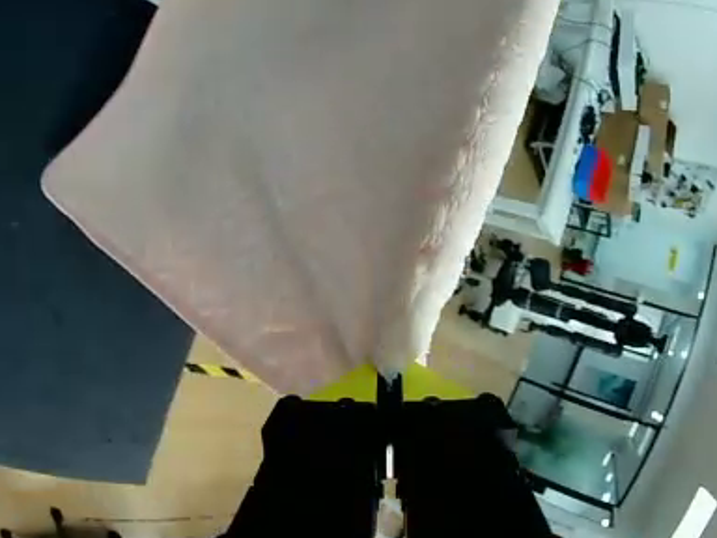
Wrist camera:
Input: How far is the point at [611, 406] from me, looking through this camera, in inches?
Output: 133.9 in
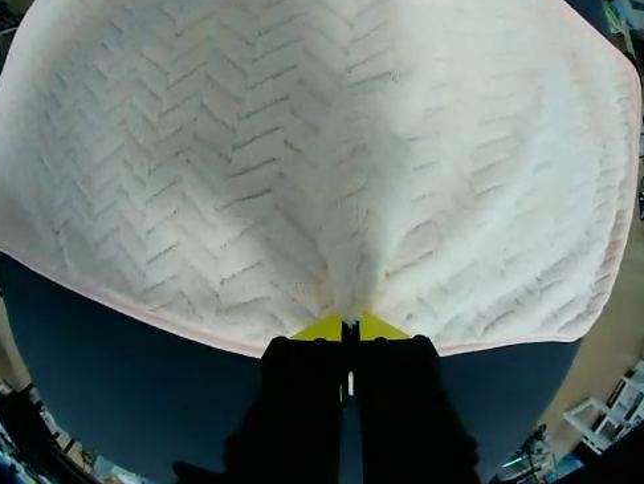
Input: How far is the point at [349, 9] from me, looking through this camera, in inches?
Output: 5.0 in
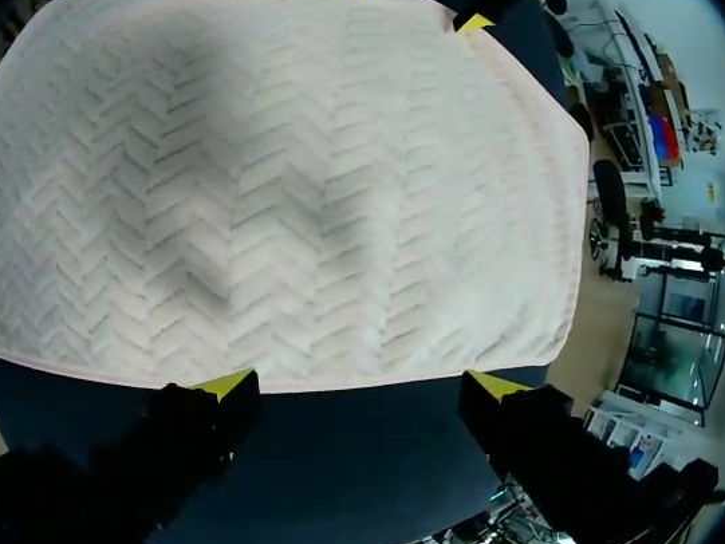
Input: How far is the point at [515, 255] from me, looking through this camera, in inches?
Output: 9.1 in
